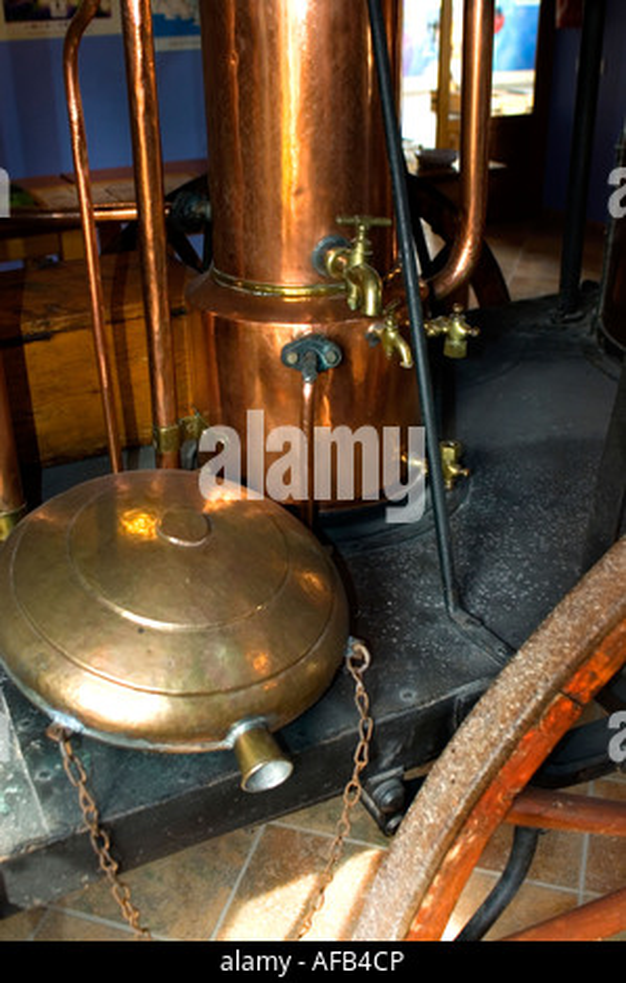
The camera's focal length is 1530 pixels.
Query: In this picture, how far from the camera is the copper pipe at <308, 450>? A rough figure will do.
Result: about 2.1 m
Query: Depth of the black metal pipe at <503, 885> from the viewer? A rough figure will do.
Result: about 1.9 m
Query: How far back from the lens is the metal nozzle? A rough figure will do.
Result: about 1.7 m
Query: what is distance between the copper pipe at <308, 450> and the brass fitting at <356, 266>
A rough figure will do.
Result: about 0.3 m
